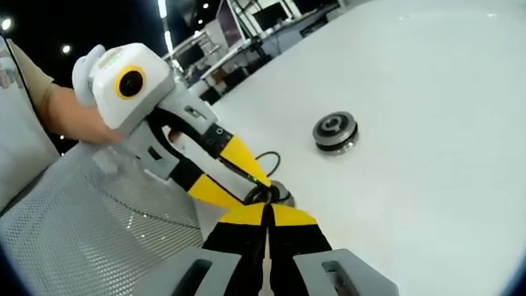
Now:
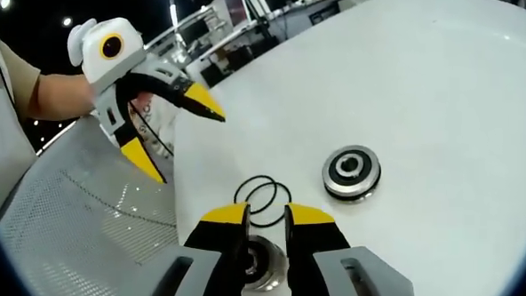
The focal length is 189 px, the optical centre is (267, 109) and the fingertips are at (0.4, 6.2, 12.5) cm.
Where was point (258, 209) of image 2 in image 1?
[267, 173]
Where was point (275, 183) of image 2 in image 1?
[278, 154]
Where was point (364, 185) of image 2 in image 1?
[343, 134]
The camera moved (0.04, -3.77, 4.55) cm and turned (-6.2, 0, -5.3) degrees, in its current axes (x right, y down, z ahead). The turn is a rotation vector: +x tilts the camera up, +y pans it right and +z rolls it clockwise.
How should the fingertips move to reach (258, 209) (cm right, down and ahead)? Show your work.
Same point in image 1: (267, 173)
Lens distortion: too large to triangulate
Depth ≈ 14.5 cm
Right of the camera ≈ -0.8 cm
Down from the camera ≈ 8.5 cm
From the fingertips = (right, down, depth) - fingertips = (-0.8, 8.5, 14.5) - (0.4, 6.2, 12.5) = (-1.2, 2.3, 2.0) cm
Between the fingers? no
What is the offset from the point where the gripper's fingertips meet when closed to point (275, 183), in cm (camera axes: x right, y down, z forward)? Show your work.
Same point in image 1: (278, 154)
Lens distortion: too large to triangulate
Depth ≈ 15.9 cm
Right of the camera ≈ 0.8 cm
Down from the camera ≈ 6.6 cm
From the fingertips = (right, down, depth) - fingertips = (0.8, 6.6, 15.9) - (0.4, 6.2, 12.5) = (0.4, 0.4, 3.4) cm
Between the fingers? no
